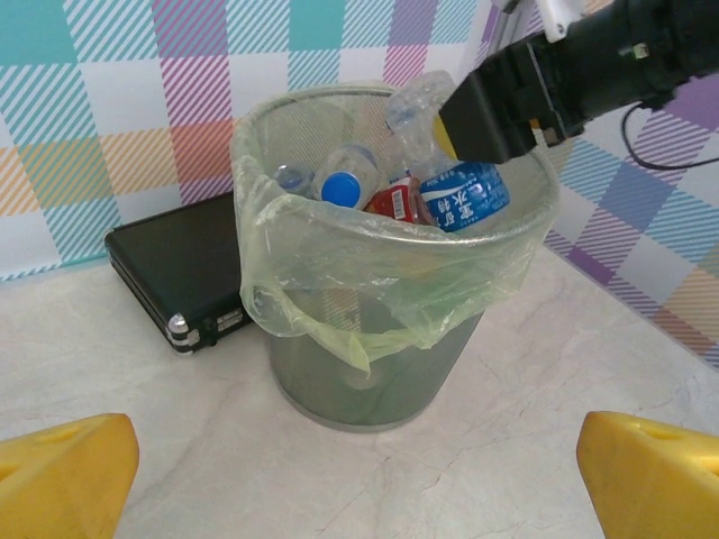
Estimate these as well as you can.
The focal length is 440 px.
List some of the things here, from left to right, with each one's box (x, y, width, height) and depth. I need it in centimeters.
1. black case: [104, 193, 145, 160]; 53.7 cm
2. mesh trash can: [231, 84, 327, 346]; 31.5 cm
3. red can: [364, 176, 72, 49]; 38.7 cm

